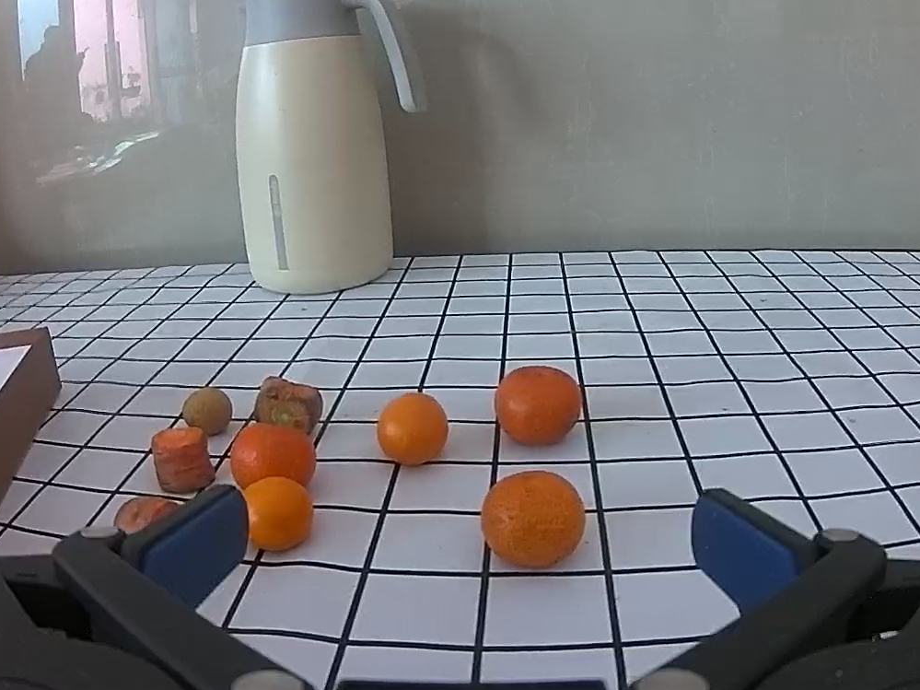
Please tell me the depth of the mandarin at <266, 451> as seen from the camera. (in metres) 0.293 m
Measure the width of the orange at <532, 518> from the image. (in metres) 0.039 m
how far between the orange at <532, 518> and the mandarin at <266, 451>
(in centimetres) 12.4 cm
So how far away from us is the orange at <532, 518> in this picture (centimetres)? 24.7 cm
